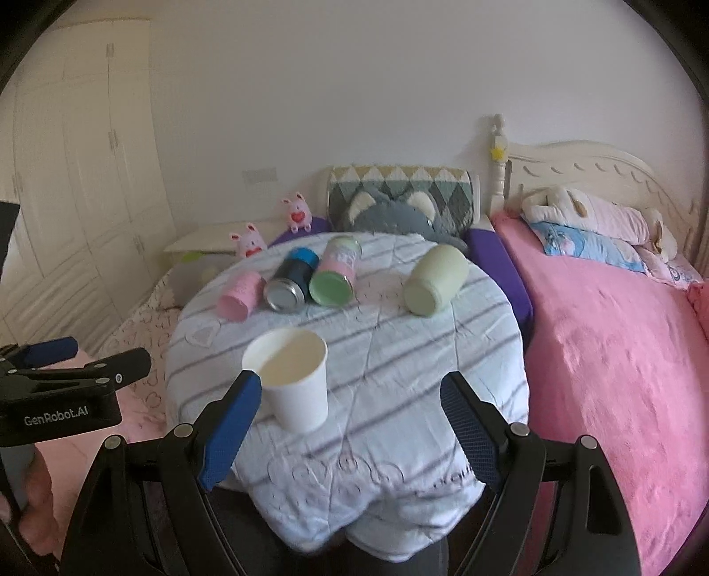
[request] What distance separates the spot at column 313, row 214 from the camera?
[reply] 127.6 centimetres
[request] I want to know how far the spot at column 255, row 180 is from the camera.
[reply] 145.8 centimetres
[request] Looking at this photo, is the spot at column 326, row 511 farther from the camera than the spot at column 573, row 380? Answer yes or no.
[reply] No
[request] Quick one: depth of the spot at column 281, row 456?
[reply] 22.5 centimetres
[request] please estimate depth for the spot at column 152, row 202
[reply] 154.4 centimetres
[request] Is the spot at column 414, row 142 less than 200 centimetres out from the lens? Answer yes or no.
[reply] Yes
